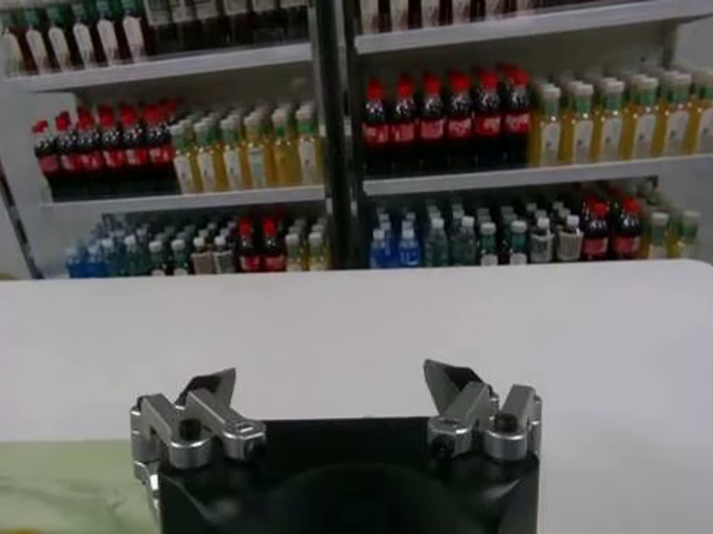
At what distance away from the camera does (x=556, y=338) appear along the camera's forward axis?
478 mm

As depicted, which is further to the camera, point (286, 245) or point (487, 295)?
point (286, 245)

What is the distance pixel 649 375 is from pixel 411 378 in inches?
7.85

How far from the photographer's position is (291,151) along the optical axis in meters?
1.31

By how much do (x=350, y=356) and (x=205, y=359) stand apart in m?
0.15

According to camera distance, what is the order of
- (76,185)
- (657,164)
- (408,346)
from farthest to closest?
(76,185)
(657,164)
(408,346)

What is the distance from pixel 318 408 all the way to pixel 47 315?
41.2 cm

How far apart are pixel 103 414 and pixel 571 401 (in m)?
0.40

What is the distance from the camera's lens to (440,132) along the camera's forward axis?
1264mm

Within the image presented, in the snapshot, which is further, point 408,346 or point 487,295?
point 487,295

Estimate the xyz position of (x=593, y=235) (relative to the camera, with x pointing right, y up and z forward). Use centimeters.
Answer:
(61.7, 8.1, 130.9)

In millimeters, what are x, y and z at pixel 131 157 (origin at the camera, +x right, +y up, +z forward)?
(-646, 314, 1332)

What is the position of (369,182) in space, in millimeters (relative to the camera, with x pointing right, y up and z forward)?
(31, 222, 1274)

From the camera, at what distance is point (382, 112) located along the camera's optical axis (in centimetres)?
125.2

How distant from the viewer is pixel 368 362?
1.511ft

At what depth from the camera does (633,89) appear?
1204 millimetres

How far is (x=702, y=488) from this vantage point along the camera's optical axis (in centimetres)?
32.5

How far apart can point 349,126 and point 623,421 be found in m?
0.94

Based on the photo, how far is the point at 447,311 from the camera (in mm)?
536

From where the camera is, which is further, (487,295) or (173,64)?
(173,64)

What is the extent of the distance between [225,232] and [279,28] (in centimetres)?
59.6

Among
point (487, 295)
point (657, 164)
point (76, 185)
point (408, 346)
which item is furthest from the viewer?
point (76, 185)

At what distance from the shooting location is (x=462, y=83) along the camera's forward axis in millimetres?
1236
